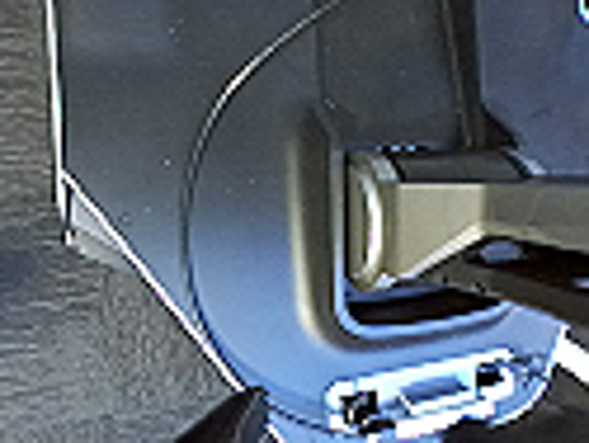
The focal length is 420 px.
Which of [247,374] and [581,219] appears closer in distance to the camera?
[581,219]

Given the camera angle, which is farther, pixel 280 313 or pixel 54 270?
pixel 54 270

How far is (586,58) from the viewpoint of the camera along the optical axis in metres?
0.514

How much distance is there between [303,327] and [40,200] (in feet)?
1.472

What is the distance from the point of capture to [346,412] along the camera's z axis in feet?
1.329

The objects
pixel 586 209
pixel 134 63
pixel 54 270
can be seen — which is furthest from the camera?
pixel 54 270

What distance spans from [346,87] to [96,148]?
25.2 cm

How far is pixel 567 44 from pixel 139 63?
0.495 m

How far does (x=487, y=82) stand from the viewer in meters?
0.472

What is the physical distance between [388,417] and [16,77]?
638 mm

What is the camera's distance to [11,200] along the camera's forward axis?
610 mm

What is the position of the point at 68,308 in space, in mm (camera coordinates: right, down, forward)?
(-334, 130, 642)

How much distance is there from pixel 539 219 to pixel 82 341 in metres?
0.654

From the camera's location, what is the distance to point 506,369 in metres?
0.461

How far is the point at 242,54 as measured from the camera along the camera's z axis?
0.398 metres

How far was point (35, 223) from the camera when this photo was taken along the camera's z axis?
62.0 centimetres

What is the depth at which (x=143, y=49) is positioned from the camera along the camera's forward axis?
0.373 m

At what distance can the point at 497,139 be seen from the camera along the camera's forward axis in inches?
17.68

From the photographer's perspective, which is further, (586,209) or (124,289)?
(124,289)

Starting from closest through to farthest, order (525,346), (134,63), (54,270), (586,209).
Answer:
(586,209) → (134,63) → (525,346) → (54,270)

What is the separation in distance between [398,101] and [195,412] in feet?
1.940

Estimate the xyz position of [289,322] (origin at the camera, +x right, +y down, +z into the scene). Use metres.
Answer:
(-0.004, 0.095, 0.394)

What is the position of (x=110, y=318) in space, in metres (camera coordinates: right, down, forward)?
(-0.280, 0.148, 0.658)
